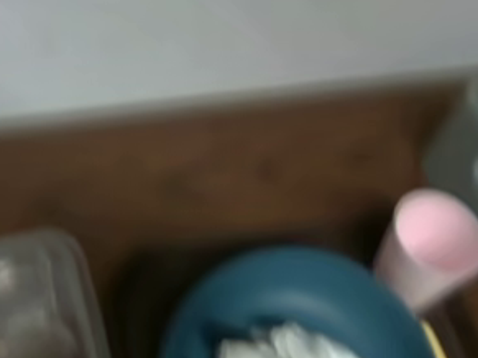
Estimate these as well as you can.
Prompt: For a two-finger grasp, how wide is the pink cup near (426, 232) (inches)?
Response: 3.5 in

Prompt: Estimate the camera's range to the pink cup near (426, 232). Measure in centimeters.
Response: 44.7 cm

